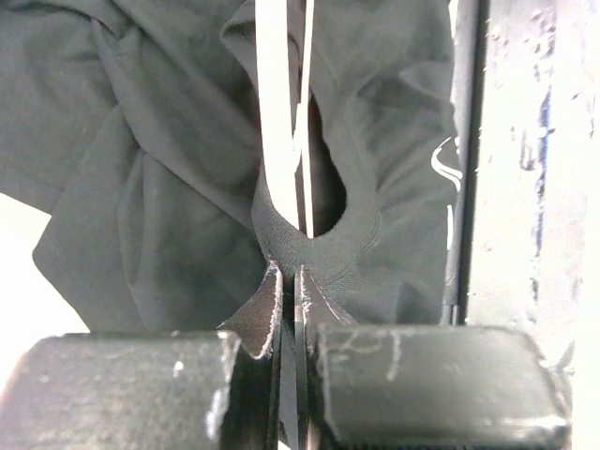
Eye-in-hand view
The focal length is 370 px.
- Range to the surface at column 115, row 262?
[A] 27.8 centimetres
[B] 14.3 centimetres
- A
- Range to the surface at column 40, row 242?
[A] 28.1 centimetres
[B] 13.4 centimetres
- A
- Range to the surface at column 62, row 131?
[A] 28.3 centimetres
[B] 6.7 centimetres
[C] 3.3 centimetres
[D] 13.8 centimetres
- A
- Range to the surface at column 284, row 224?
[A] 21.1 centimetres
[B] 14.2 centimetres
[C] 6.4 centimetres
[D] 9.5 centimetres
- B
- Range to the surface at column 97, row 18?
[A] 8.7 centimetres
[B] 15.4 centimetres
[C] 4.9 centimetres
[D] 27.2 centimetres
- D
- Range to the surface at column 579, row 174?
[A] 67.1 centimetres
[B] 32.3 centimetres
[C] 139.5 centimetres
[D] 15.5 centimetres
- B
